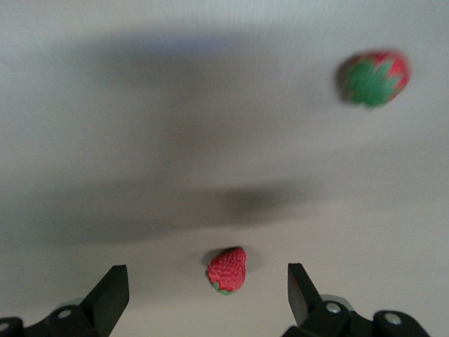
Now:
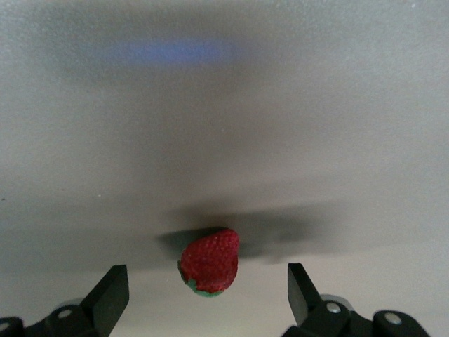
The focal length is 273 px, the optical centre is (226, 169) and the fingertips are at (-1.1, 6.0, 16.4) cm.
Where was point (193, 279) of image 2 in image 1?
[217, 282]
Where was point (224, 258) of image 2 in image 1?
[237, 269]
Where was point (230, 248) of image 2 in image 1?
[240, 261]
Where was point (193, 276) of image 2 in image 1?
[217, 280]
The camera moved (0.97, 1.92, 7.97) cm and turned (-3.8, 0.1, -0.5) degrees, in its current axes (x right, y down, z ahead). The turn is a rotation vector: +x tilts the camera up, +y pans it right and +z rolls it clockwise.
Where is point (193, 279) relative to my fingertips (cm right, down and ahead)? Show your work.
Same point in image 1: (217, 282)
Lens distortion: small
With the camera's turn undone = (217, 282) rotated by (3.8, -0.1, 0.5) degrees = (216, 261)
Parallax in x = 216 - 193 = 23 px
Pixels from centre = 216 - 226 = -10 px
Depth = (focal length · move right - pixels from centre · move ahead) / parallax = (273 · 0.97 - (-10) · 7.97) / 23 = (264.81 - (-79.7)) / 23 = 344.51 / 23 = 15.0 cm
Right of the camera = (x - centre x) · depth / focal length = (193 - 226) · 15.0 / 273 = -1.8 cm
Down from the camera = (y - centre y) · depth / focal length = (279 - 169) · 15.0 / 273 = 6.0 cm
From the fingertips = (right, down, depth) - fingertips = (-1.8, 6.0, 15.0) - (-1.1, 6.0, 16.4) = (-0.7, 0.0, -1.4) cm
Is that point where the fingertips would close? yes
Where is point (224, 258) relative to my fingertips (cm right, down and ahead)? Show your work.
Same point in image 1: (237, 269)
Lens distortion: small
With the camera's turn undone = (237, 269) rotated by (3.8, -0.1, 0.5) degrees = (236, 249)
Parallax in x = 236 - 224 = 12 px
Pixels from centre = 236 - 226 = 10 px
Depth = (focal length · move right - pixels from centre · move ahead) / parallax = (273 · 0.97 - 10 · 7.97) / 12 = (264.81 - 79.7) / 12 = 185.11 / 12 = 15.4 cm
Right of the camera = (x - centre x) · depth / focal length = (224 - 226) · 15.4 / 273 = -0.1 cm
Down from the camera = (y - centre y) · depth / focal length = (258 - 169) · 15.4 / 273 = 5.0 cm
From the fingertips = (right, down, depth) - fingertips = (-0.1, 5.0, 15.4) - (-1.1, 6.0, 16.4) = (1.0, -1.0, -1.0) cm
Is that point where the fingertips would close? maybe
